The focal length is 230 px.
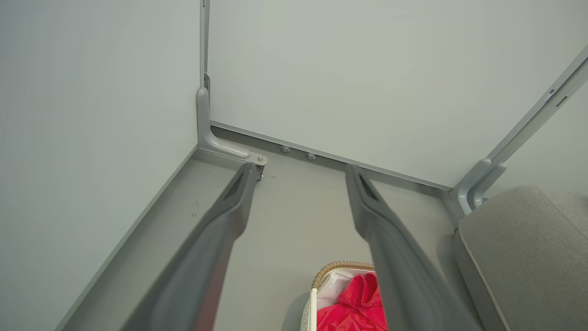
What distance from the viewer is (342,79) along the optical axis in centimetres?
59.1

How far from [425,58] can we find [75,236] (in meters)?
0.741

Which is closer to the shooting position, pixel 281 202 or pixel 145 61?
pixel 145 61

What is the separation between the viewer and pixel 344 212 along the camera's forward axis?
0.665 m

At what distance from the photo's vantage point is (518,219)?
17.64 inches

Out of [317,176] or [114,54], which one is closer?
[114,54]

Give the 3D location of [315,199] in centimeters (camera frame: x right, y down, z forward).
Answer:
(6.9, 12.4, 67.6)

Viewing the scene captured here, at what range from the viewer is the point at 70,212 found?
0.846 feet

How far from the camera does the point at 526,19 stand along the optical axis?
461 millimetres

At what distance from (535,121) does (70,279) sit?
1082 mm

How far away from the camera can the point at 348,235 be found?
1.994 feet

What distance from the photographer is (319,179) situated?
74.2 cm

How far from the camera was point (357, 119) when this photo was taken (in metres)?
0.659

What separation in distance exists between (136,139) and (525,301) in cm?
74.1

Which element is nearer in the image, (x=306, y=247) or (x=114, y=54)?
(x=114, y=54)

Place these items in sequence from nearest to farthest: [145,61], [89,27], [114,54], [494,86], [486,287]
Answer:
[89,27], [114,54], [145,61], [486,287], [494,86]

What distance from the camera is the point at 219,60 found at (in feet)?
1.925

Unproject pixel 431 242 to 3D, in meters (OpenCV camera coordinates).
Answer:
(0.416, 0.254, 0.663)

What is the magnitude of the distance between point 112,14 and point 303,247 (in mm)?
537

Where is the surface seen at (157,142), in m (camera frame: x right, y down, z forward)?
(-0.247, -0.029, 0.408)

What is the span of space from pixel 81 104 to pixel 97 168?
3.49 inches

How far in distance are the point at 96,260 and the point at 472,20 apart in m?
0.849

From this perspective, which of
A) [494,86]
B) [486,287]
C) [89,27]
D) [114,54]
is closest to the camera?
[89,27]
